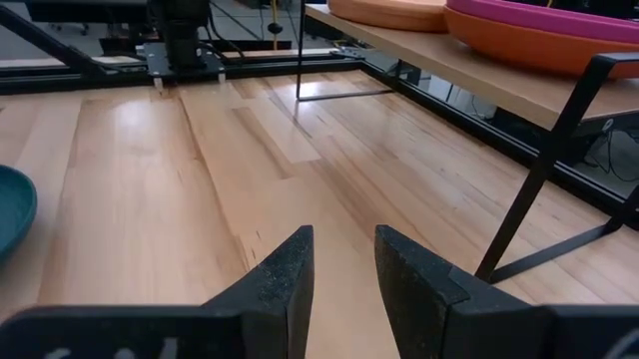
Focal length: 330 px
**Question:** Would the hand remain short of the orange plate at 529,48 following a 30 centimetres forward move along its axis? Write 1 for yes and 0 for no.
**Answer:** 0

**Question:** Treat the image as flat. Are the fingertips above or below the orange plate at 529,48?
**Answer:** below

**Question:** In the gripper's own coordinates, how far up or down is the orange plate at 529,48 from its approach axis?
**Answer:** 6.4 centimetres up

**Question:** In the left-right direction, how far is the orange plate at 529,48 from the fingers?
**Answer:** 14.0 centimetres to the right

